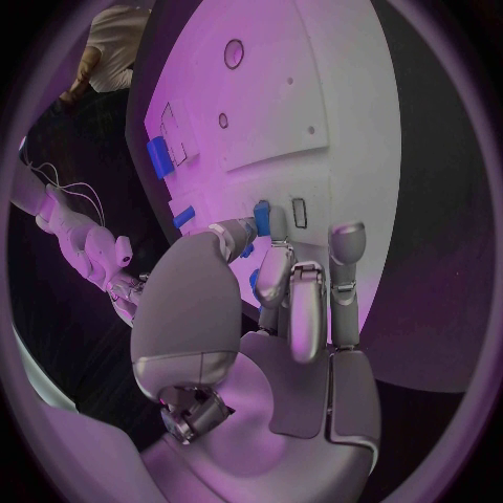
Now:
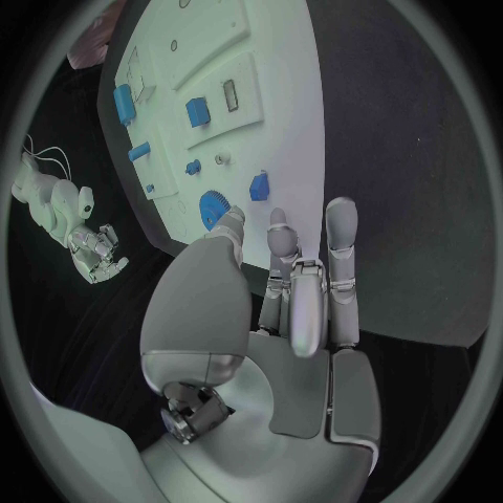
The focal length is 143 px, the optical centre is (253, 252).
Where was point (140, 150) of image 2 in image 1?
[185, 215]
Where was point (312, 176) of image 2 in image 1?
[364, 292]
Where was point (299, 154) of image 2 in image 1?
[357, 276]
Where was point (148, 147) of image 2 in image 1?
[192, 211]
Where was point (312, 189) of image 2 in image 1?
[362, 299]
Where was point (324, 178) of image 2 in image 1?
[373, 294]
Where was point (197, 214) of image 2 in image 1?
[245, 279]
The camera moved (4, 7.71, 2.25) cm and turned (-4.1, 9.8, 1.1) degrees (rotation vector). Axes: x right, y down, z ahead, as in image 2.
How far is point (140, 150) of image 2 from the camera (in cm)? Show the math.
Same point in image 1: (185, 215)
Lens distortion: too large to triangulate
Depth by eye ≈ 16.4 cm
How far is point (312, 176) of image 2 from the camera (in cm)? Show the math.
Same point in image 1: (364, 292)
Lens distortion: too large to triangulate
Depth by eye ≈ 11.6 cm
